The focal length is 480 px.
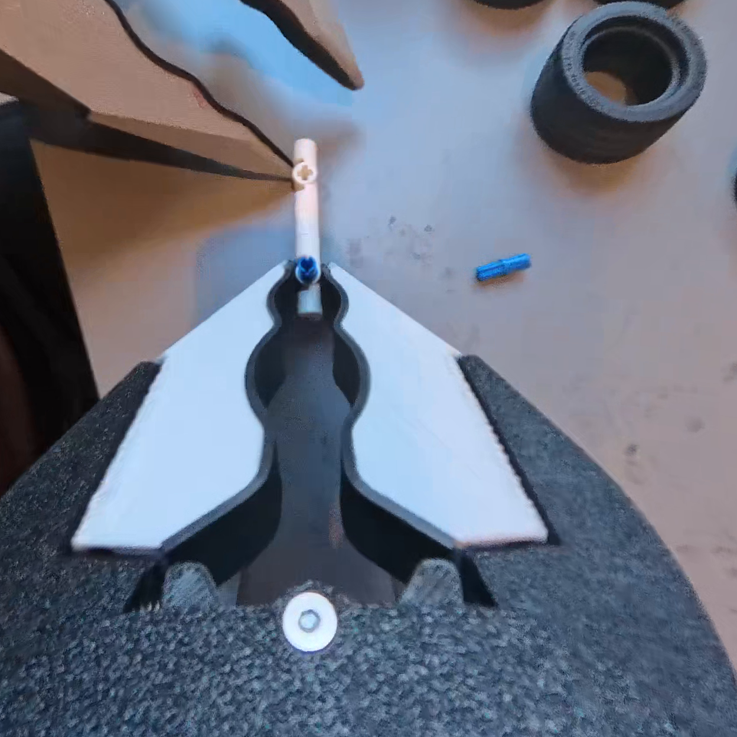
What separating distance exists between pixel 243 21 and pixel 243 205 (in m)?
0.07

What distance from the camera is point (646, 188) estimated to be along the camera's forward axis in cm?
16.2

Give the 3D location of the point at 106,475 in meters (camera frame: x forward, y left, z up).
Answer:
(0.070, 0.040, -0.016)

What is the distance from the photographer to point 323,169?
0.513 feet

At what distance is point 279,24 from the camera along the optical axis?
0.12 metres

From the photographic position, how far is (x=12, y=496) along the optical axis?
0.07 m

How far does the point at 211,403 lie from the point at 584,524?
0.06 meters

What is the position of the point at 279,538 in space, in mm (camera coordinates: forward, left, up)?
(144, 28, -49)

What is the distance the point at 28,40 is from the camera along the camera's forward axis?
0.10 m

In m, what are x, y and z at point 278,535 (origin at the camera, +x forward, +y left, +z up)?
(0.144, 0.028, -0.048)

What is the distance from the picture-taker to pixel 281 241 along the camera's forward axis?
0.501 ft

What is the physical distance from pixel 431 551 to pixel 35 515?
0.06 metres

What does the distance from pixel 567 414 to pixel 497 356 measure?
2.6 centimetres

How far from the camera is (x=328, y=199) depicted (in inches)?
6.11

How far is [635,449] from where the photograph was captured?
0.503 ft

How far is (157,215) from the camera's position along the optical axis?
0.496ft
